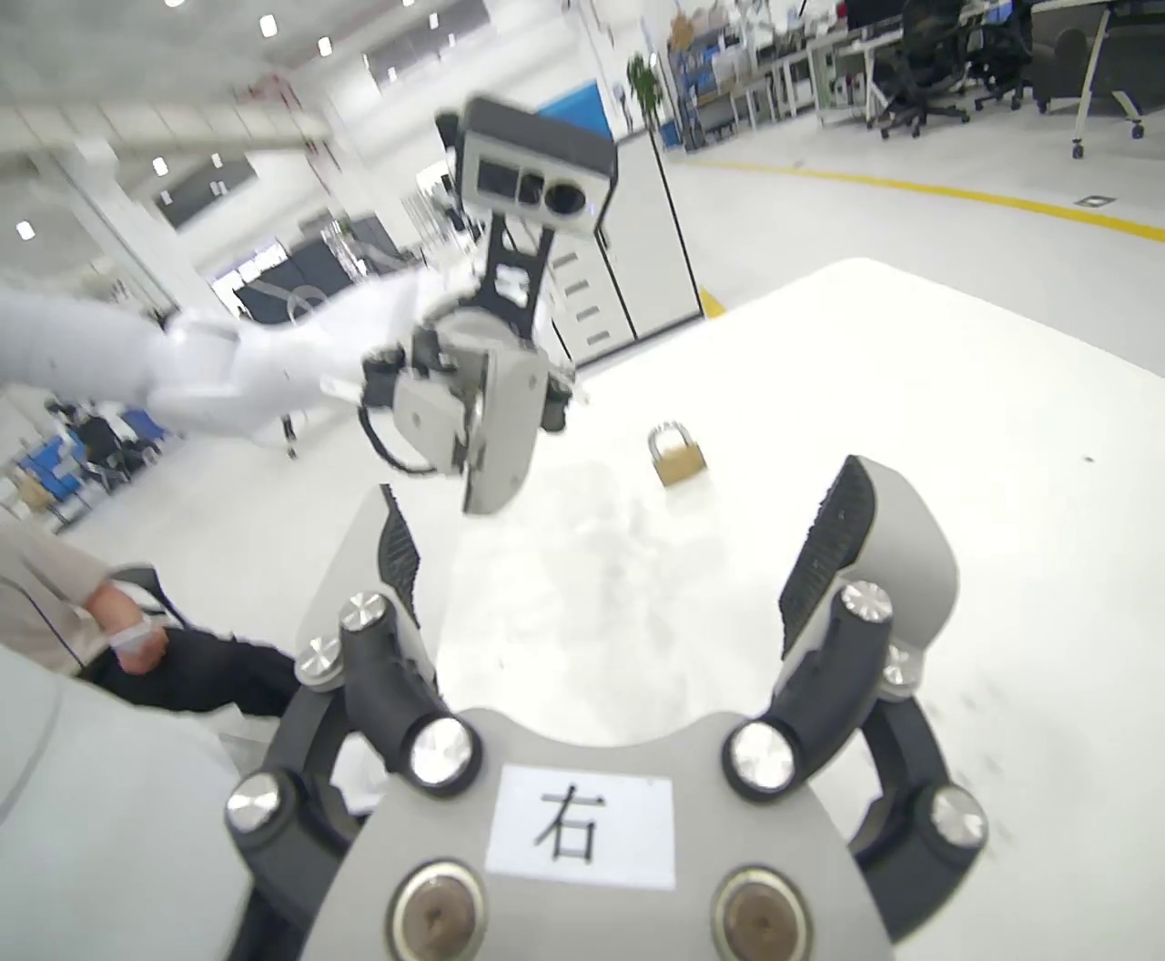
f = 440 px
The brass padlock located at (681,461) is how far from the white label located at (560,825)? Roughly 35.7 cm.
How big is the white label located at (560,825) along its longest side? I'd put the white label located at (560,825) at 2.2 cm.
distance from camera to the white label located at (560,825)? Close to 5.1 cm.
